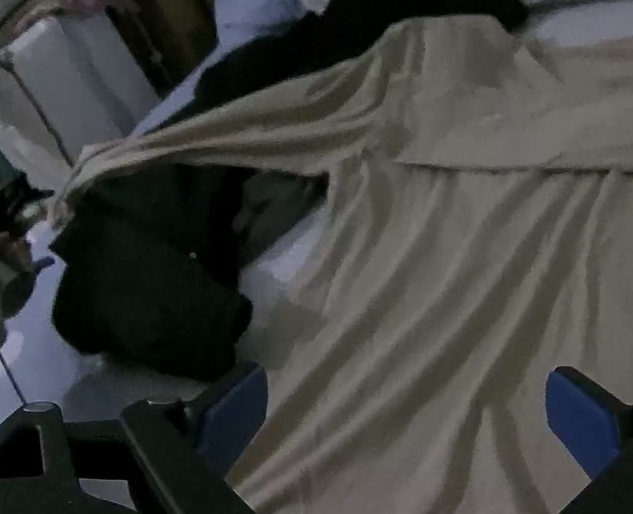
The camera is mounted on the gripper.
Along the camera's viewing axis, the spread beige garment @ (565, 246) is 0.371 meters out.
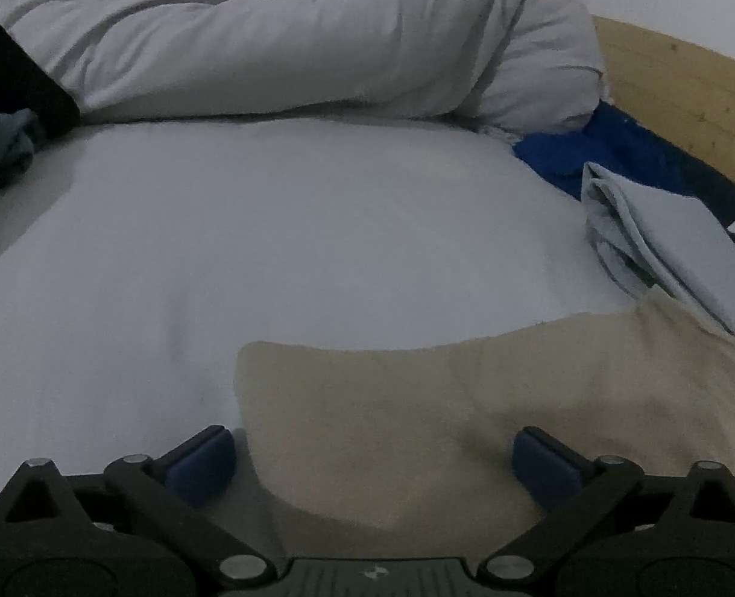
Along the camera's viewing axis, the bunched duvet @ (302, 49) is 0.433 meters out.
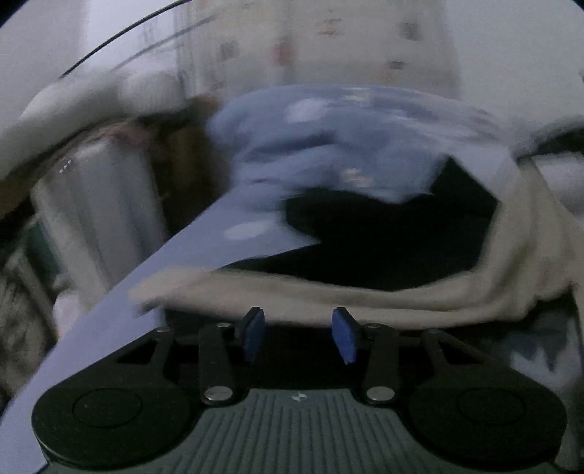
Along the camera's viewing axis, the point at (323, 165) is 0.564 meters out.
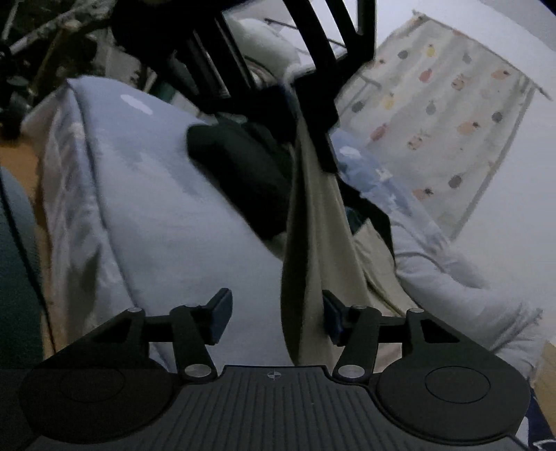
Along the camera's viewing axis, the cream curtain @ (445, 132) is 1.201 meters out.
